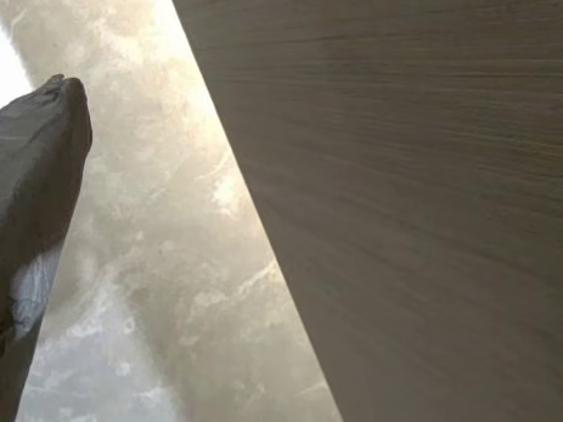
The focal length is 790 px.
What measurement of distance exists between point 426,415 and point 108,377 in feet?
1.202

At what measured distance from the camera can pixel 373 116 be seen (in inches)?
8.23

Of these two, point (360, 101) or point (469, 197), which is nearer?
point (469, 197)

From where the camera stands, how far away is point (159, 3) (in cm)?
57.2

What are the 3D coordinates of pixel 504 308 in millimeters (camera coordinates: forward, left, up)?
(193, -54, -24)

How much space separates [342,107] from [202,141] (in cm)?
38.1

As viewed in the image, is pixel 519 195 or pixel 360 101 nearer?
pixel 519 195

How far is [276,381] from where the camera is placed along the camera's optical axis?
652 millimetres

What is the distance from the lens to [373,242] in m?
0.253

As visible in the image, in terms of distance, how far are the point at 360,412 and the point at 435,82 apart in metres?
0.230

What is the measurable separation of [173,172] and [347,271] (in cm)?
32.4

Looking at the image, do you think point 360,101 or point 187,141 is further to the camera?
point 187,141

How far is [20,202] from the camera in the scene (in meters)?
0.092

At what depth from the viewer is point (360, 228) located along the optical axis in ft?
0.848

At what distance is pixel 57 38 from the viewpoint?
21.57 inches

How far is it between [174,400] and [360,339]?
1.122 ft

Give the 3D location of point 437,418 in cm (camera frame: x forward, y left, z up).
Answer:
(27.7, -5.4, -7.2)

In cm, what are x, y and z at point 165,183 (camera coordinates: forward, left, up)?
(59.2, 8.5, 2.1)

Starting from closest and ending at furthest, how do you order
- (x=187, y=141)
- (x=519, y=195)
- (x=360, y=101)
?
(x=519, y=195) → (x=360, y=101) → (x=187, y=141)

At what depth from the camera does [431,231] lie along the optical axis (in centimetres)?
21.0

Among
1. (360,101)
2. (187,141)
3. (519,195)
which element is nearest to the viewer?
(519,195)

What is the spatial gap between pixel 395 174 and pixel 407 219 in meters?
0.015

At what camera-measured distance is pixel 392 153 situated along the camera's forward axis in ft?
0.684
